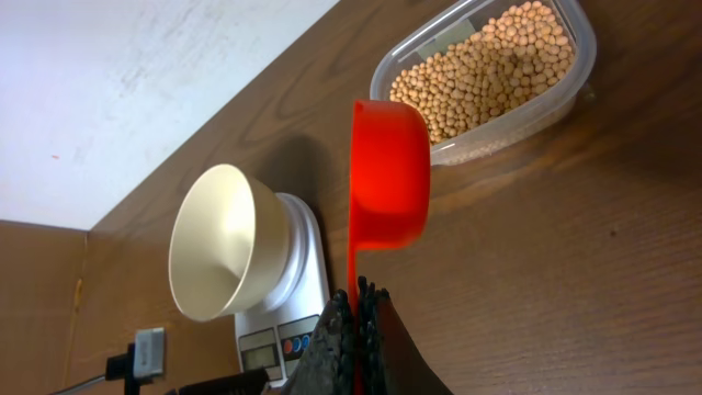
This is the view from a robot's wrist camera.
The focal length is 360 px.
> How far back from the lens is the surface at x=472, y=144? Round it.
The camera is 25 cm from the surface at x=472, y=144.
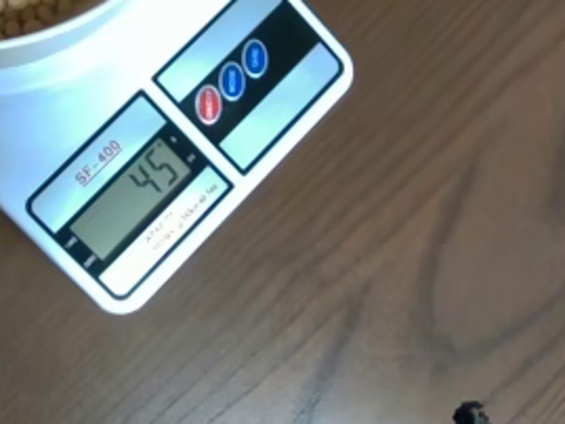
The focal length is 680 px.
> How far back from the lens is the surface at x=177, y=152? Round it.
The camera is 28 cm from the surface at x=177, y=152.
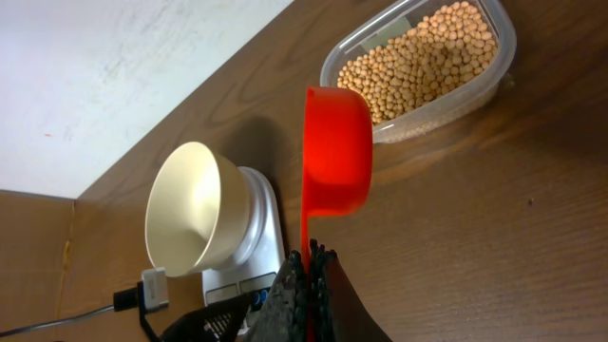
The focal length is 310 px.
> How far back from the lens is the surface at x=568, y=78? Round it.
The camera is 25 cm from the surface at x=568, y=78.
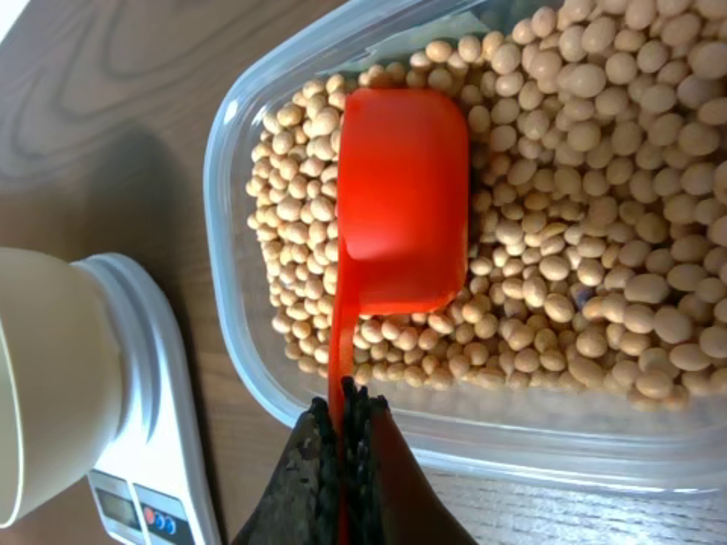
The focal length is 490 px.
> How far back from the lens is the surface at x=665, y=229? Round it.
The camera is 11 cm from the surface at x=665, y=229.
